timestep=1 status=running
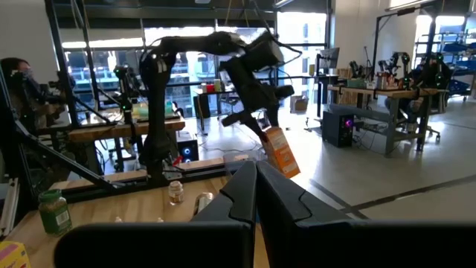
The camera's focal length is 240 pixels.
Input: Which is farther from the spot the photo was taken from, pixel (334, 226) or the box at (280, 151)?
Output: the box at (280, 151)
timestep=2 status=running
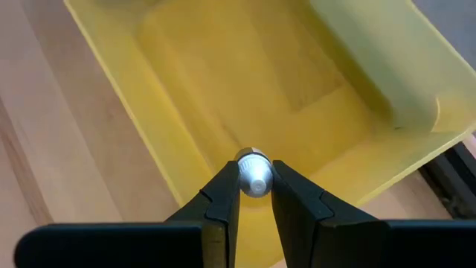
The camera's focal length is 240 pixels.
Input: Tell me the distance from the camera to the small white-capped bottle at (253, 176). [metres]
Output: 0.10 metres
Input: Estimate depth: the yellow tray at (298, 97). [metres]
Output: 0.17 metres
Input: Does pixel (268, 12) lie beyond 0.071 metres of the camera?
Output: yes
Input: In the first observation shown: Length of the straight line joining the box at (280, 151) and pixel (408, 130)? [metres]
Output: 3.65 metres
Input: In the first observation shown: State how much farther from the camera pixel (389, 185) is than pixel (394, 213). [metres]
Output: 0.44 metres
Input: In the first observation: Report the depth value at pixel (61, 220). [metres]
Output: 0.58 metres
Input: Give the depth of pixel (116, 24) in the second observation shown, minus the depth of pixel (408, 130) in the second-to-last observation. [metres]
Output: -3.22 metres
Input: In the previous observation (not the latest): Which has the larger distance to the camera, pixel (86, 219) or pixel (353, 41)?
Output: pixel (353, 41)
